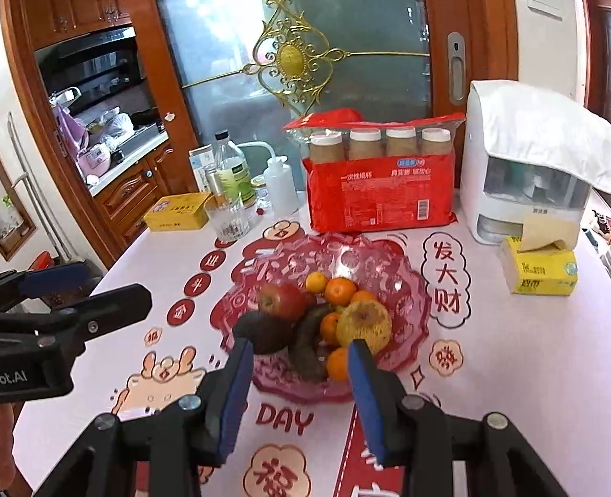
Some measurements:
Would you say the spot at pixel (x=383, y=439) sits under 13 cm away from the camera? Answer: Yes
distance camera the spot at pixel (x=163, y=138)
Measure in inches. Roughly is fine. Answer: Around 63 in.
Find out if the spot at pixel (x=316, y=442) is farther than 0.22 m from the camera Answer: Yes
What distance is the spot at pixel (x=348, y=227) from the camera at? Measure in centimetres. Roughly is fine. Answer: 55 cm or so.
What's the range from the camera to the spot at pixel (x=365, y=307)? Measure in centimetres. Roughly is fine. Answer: 34 cm from the camera.
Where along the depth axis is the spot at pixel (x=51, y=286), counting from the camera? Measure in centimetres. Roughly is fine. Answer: I'd estimate 14 cm.
